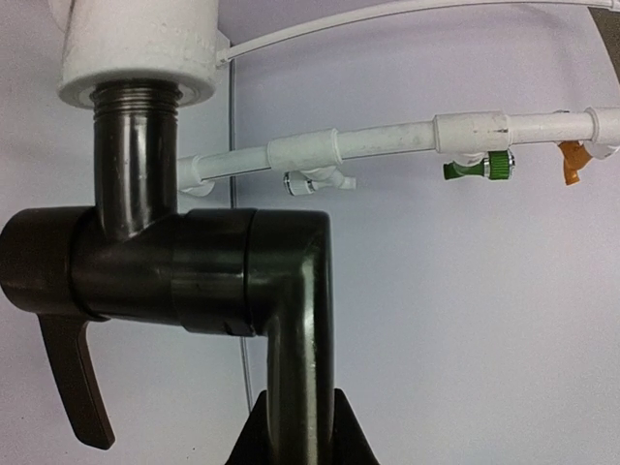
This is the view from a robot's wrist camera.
[INFO] the spot at (319, 237) range from camera: 6.3 centimetres
[INFO] the spot at (457, 219) camera depth: 59.6 centimetres
[INFO] the spot at (330, 169)–the spot at (292, 208) distance: 38.1 centimetres
[INFO] range to the spot at (328, 375): 5.9 centimetres
